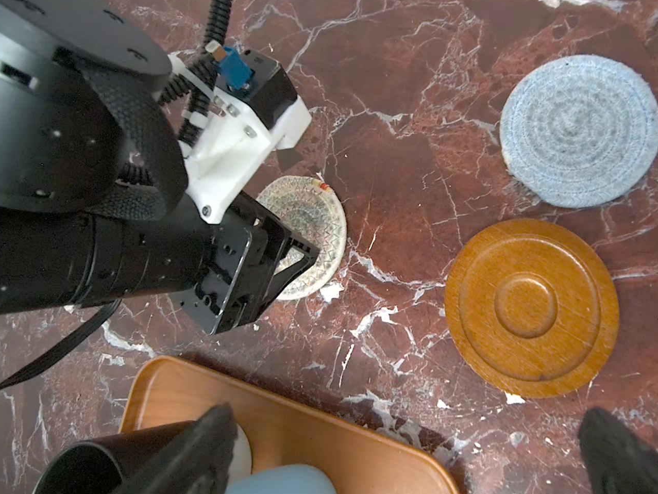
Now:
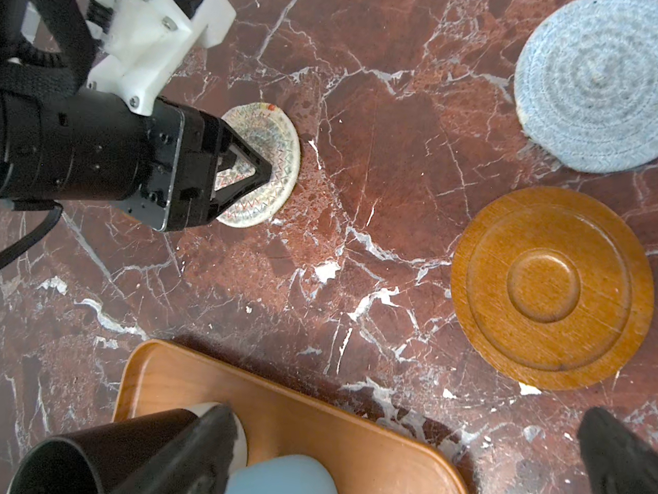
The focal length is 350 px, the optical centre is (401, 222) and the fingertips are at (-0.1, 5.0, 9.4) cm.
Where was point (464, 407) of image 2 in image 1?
[456, 416]
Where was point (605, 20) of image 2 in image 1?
[575, 79]
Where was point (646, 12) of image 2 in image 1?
[609, 74]
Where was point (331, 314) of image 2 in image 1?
[334, 331]
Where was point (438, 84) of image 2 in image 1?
[433, 127]
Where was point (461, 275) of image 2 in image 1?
[454, 295]
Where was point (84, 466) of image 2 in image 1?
[112, 469]
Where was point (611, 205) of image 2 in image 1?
[583, 236]
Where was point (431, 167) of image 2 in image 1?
[427, 199]
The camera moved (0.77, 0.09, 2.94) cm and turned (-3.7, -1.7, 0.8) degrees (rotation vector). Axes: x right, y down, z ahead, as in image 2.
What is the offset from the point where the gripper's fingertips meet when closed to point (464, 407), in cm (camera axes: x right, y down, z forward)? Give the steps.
In image 1: (456, 416)
Lens distortion: small, but non-square pixels can throw off triangulation
Depth by eye: about 21.9 cm
Right of the camera: about 4.0 cm
Down from the camera: about 10.8 cm
From the fingertips = (right, down, depth) - fingertips = (4.0, 10.8, 21.9) - (-0.1, 5.0, 9.4) = (4.1, 5.8, 12.5) cm
If I closed now, would that point be between the fingertips? no
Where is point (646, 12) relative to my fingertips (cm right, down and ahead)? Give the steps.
In image 1: (609, 74)
Lens distortion: small
Corrected for the turn = (609, 74) rotated by (3.7, 1.7, -0.8) degrees = (628, 40)
Disparity in y = 40 - 12 = 28 px
Pixels from centre = 40 - 222 = -182 px
Depth = (focal length * move down - pixels from centre * move ahead) / disparity = (350 * 0.09 - (-182) * 2.94) / 28 = (31.5 - (-535.08)) / 28 = 566.58 / 28 = 20.2 cm
Right of the camera: about 14.2 cm
Down from the camera: about -11.4 cm
From the fingertips = (right, down, depth) - fingertips = (14.2, -11.4, 20.2) - (-0.1, 5.0, 9.4) = (14.3, -16.4, 10.8) cm
If I closed now, would that point be between the fingertips? no
